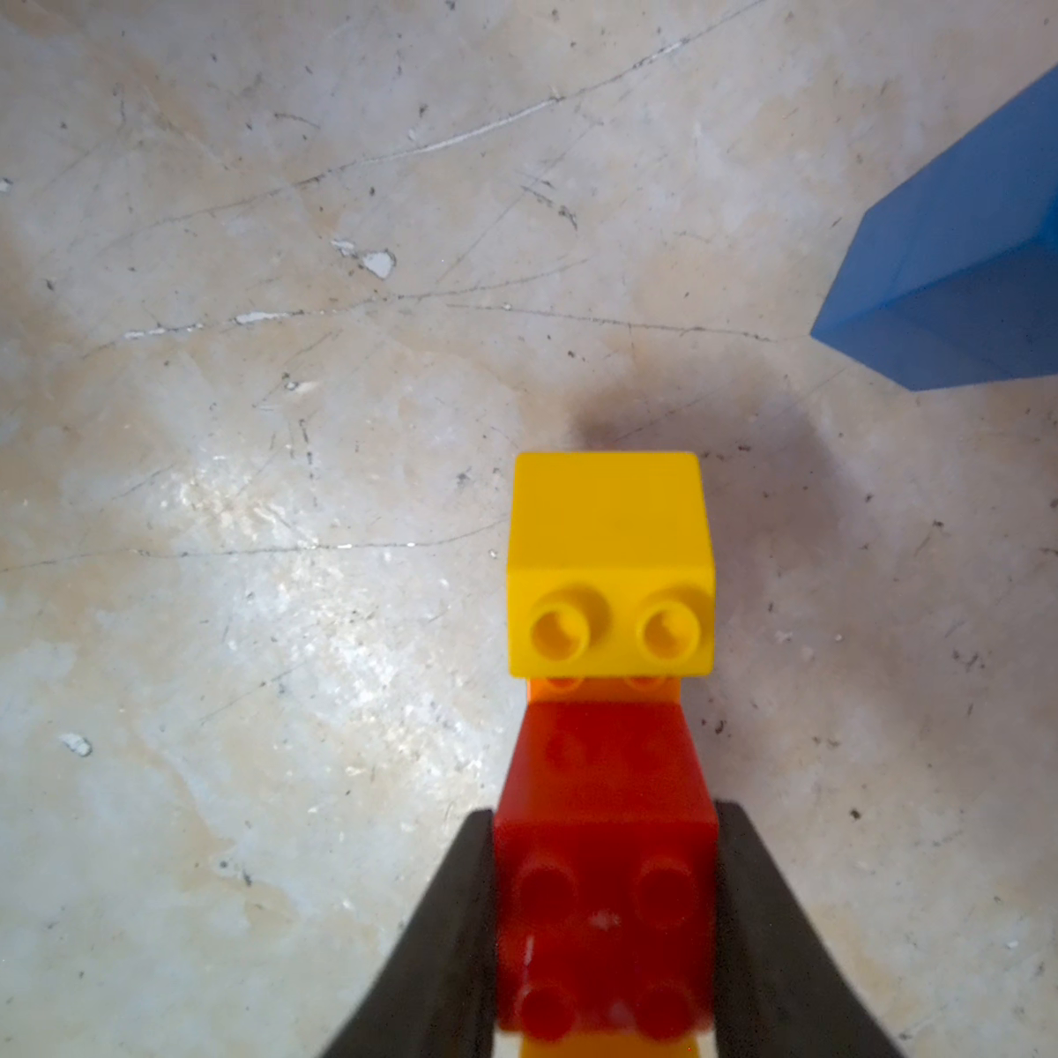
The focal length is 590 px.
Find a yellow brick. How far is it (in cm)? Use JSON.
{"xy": [613, 567], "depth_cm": 8.9}
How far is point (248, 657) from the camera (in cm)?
15.7
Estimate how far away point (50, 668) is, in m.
0.155
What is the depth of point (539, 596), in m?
0.090
